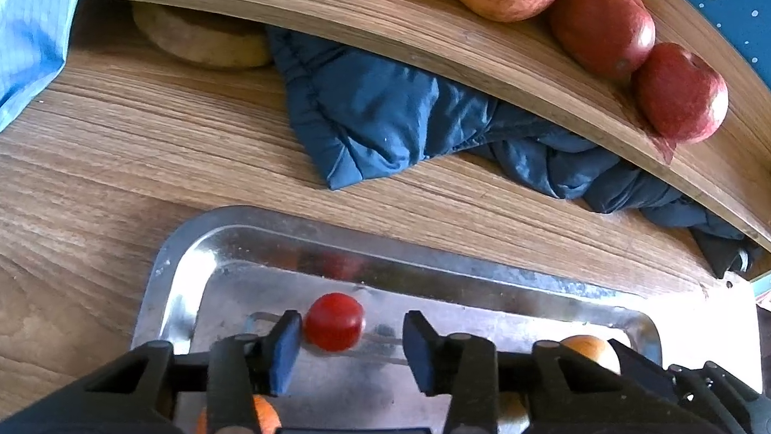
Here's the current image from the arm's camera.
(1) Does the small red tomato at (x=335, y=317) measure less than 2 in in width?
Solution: Yes
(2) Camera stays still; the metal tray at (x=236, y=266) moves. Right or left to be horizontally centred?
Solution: Right
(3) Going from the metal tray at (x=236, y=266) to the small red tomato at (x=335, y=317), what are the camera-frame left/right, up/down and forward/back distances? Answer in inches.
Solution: 1.8 in right, 0.7 in down, 0.7 in back
